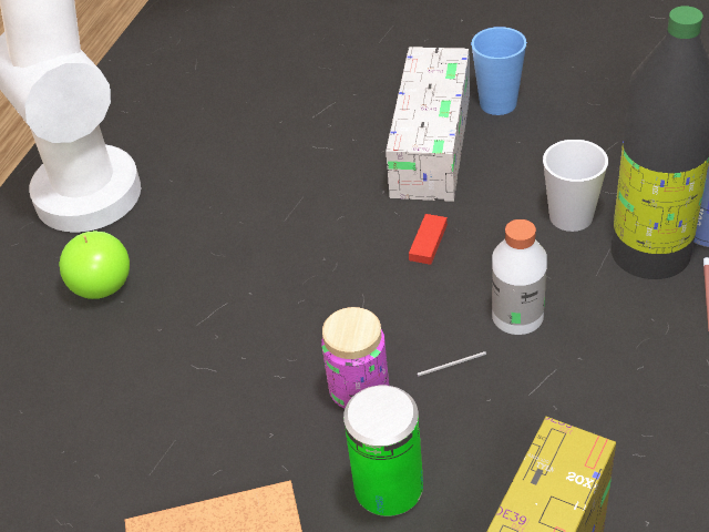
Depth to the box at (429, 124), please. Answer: 133.4 cm
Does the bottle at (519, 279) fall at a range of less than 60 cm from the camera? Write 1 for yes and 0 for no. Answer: 0
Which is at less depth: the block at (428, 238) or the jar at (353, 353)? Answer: the jar
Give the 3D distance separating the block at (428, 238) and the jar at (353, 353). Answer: 25.6 cm
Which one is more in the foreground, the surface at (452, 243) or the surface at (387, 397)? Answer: the surface at (387, 397)
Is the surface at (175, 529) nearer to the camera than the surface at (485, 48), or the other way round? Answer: the surface at (175, 529)
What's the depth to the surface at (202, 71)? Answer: 157.7 cm
